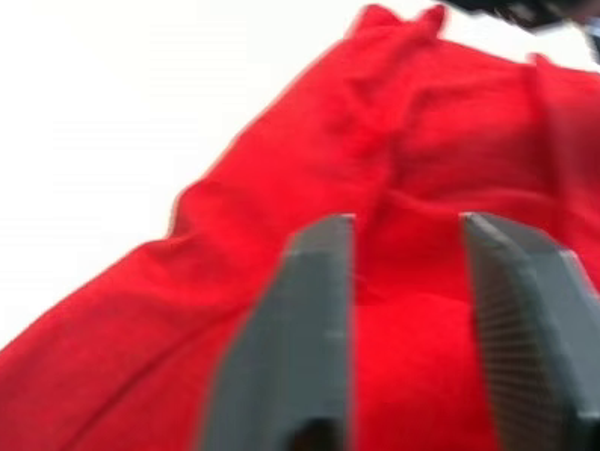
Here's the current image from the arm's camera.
- What's the z-distance of the point at 371,9 from the camera? A rough figure will do. Reply in plain English.
- Its depth is about 0.42 metres.
- The point at 384,100 to the point at 89,244, how far? A rough figure will do. Reply in plain English.
- Looks like 0.18 metres.
- Is the point at 127,363 more distant from the camera than 0.1 metres? (yes/no)
- yes
- Does the gap between the lens and the point at 89,244 exceed 0.1 metres? (yes/no)
- yes
- How far does the camera sit from the point at 384,100? A rough figure will do. Reply in plain English.
- I'd say 0.32 metres.
- How much extra distance from the camera does the point at 429,73 have compared with the point at 236,345? A rough figure will do. Reply in plain English.
- That's about 0.29 metres.
- From this vantage point, how far off is the point at 309,189? A rough figure will do. Reply in plain English.
- Roughly 0.24 metres from the viewpoint.
